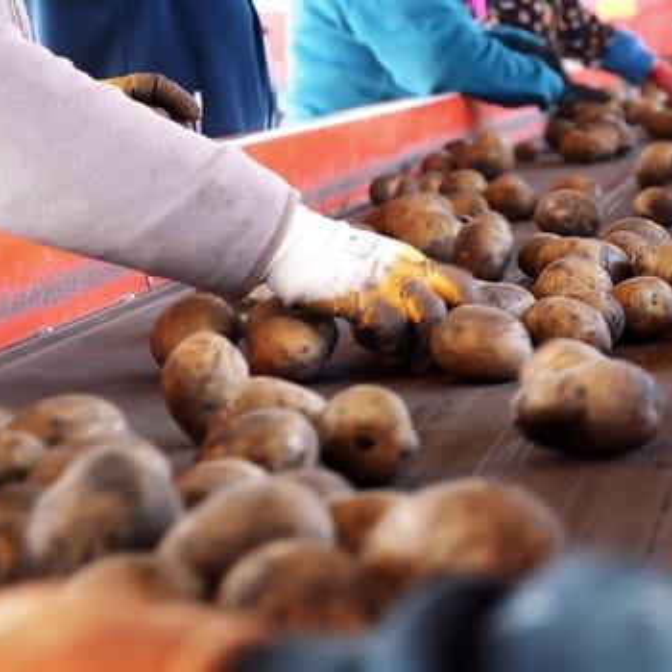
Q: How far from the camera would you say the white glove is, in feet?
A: Depth: 5.6ft.
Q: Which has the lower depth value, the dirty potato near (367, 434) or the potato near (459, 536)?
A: It's the potato.
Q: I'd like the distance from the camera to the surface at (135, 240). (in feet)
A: Around 5.4ft.
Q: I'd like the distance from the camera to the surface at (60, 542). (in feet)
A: It's roughly 3.7ft from the lens.
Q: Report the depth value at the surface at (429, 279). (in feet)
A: 5.7ft or so.
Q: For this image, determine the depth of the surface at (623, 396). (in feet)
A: The camera is 4.5ft from the surface at (623, 396).
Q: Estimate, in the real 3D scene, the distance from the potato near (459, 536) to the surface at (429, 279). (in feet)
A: That's roughly 2.3ft.
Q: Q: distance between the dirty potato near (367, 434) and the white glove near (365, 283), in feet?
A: It's about 1.2ft.
